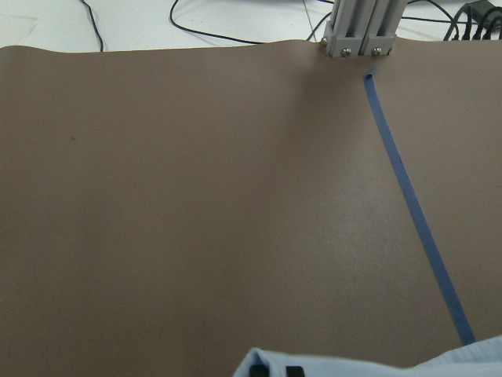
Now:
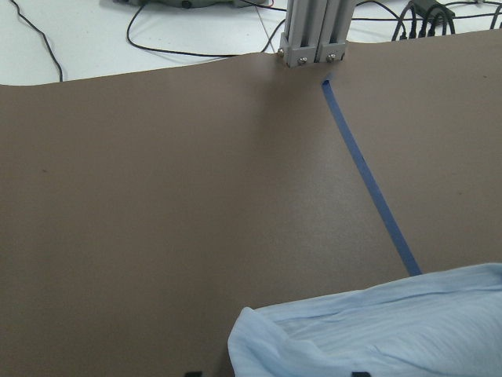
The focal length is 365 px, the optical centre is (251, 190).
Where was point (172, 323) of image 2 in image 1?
out of view
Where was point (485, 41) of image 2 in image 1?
out of view
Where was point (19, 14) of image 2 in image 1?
out of view
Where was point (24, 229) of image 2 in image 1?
out of view
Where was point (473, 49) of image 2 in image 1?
out of view
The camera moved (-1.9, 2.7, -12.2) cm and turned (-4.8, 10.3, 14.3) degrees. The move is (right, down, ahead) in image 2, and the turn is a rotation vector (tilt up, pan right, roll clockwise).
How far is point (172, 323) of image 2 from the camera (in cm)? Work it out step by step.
In image 1: out of view, so can't triangulate
Estimated depth ≈ 32.0 cm
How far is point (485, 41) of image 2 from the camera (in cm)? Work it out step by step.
In image 1: out of view, so can't triangulate
Estimated depth ≈ 52.9 cm
